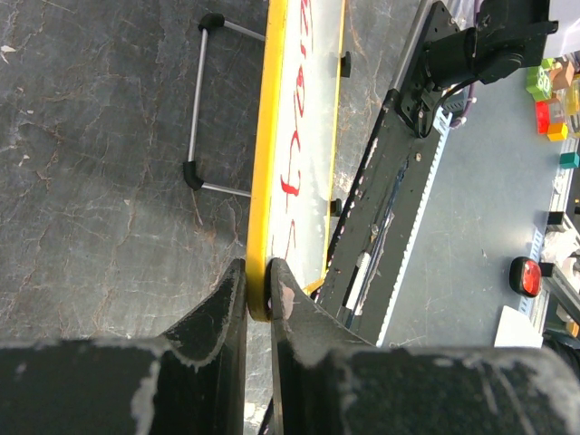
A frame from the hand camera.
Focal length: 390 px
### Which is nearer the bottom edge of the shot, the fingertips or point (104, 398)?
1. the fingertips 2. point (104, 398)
2

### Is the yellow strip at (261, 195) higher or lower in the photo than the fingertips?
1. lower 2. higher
2

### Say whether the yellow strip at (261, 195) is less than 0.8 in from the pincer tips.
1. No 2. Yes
1

